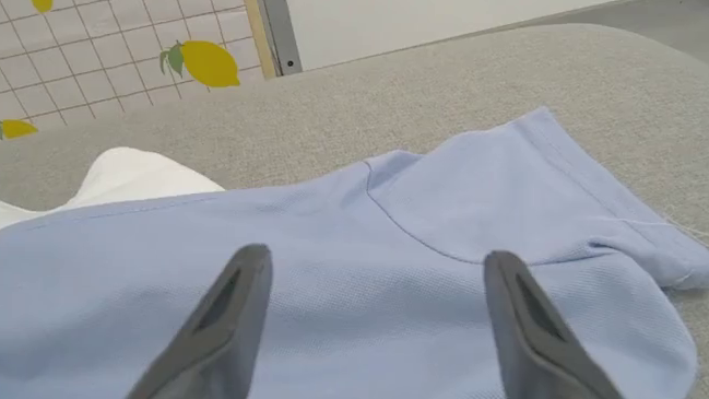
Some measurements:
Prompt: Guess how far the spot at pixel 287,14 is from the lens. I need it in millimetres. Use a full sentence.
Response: The estimated depth of the spot at pixel 287,14 from the camera is 1012 mm.

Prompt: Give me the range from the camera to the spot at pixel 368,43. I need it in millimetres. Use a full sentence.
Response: From where the picture was taken, the spot at pixel 368,43 is about 1106 mm away.

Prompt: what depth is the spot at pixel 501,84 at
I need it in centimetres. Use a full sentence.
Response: Measured from the camera, the spot at pixel 501,84 is 35 cm away.

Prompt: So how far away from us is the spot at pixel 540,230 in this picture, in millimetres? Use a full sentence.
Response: The distance from the camera to the spot at pixel 540,230 is 225 mm.

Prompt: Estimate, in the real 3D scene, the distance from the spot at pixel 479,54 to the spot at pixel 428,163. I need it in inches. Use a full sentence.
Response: The actual distance between the spot at pixel 479,54 and the spot at pixel 428,163 is close to 7 in.

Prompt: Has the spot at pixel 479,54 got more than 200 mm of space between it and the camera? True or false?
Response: True

